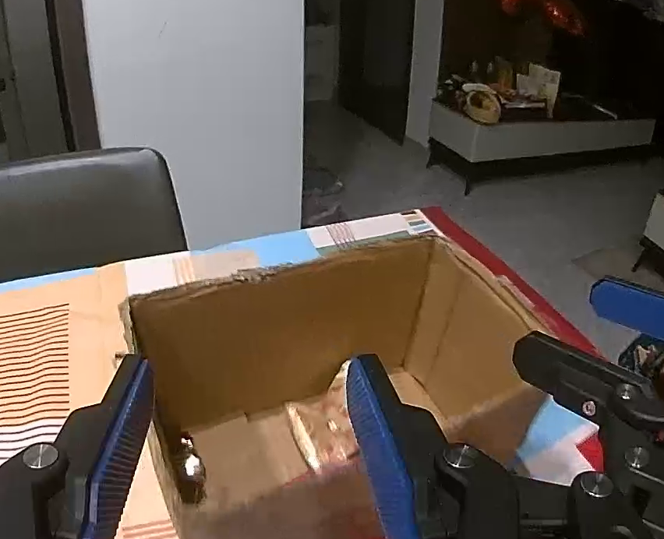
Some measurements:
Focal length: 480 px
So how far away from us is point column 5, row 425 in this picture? about 0.34 meters
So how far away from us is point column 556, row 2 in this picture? about 2.09 meters
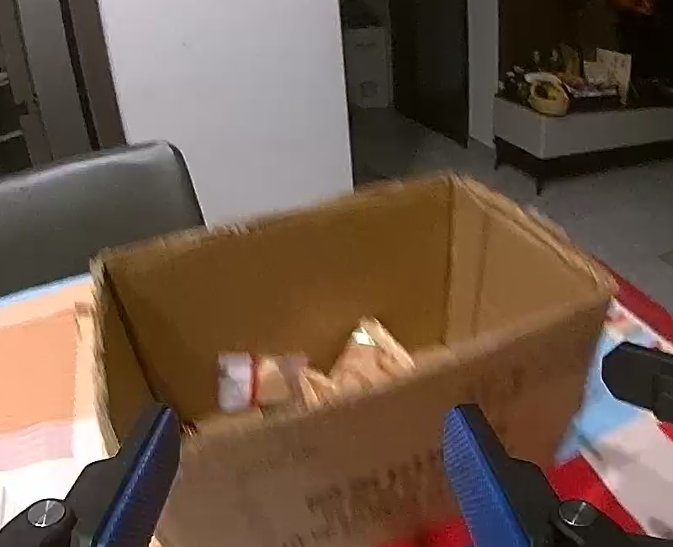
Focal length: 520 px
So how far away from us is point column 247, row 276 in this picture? about 0.31 meters
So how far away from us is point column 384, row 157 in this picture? about 2.77 meters
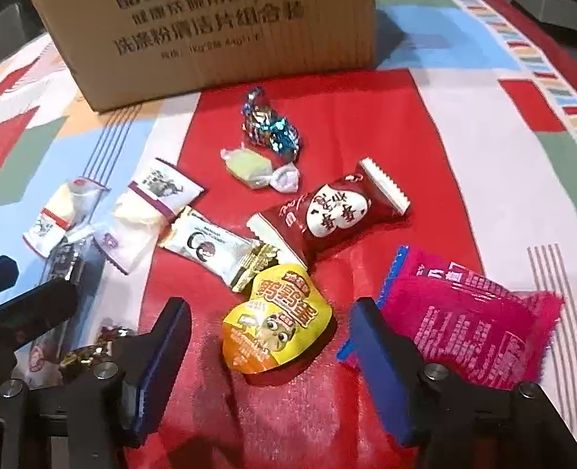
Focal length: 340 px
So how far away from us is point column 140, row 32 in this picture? about 0.19 meters
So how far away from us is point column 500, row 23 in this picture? about 0.26 meters
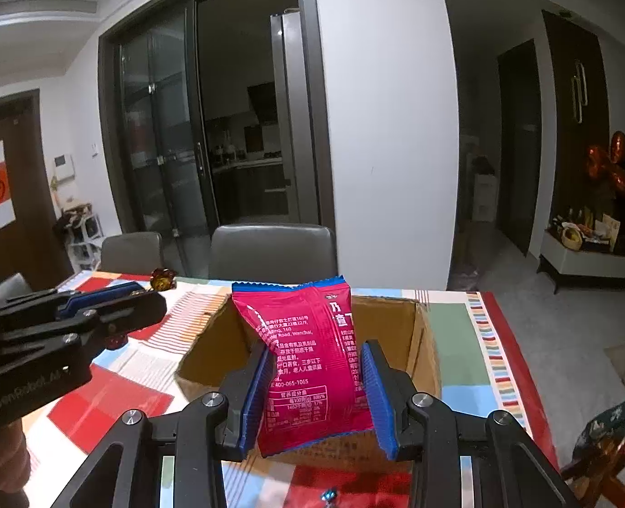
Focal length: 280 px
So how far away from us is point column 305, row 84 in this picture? about 1.22 meters
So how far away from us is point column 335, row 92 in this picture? about 1.11 meters
